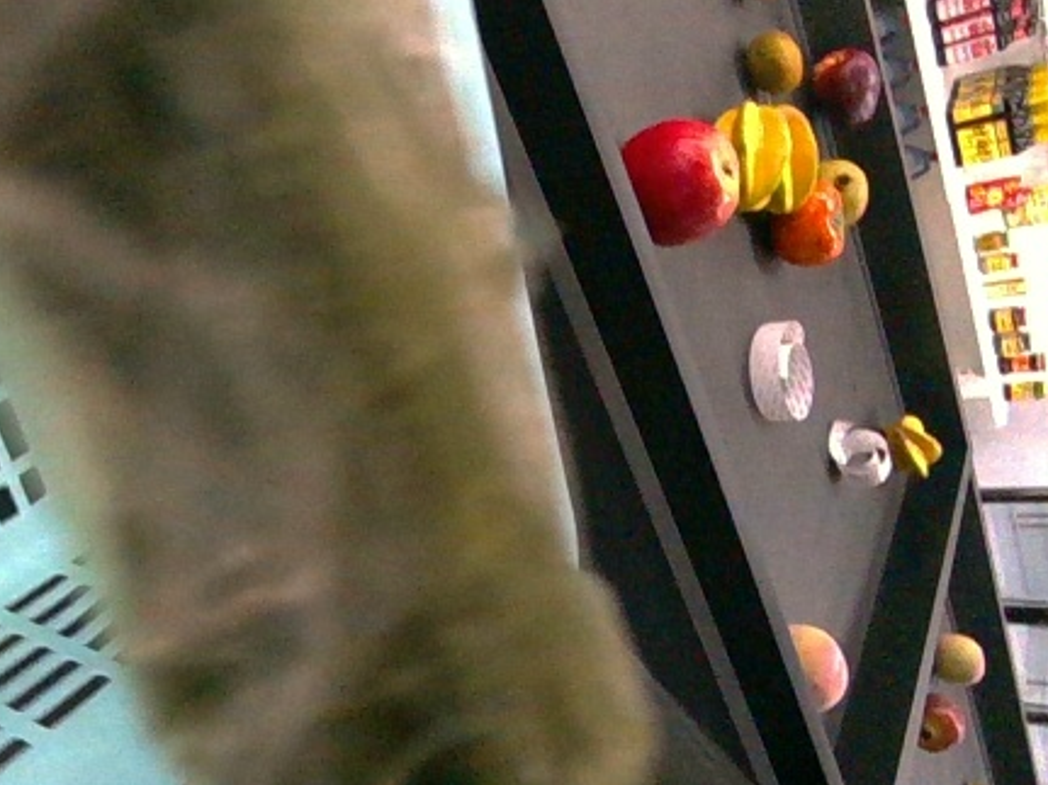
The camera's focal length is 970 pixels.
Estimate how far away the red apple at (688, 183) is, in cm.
76.1
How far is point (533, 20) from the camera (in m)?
0.61
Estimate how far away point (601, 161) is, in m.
0.65
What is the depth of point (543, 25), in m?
0.61
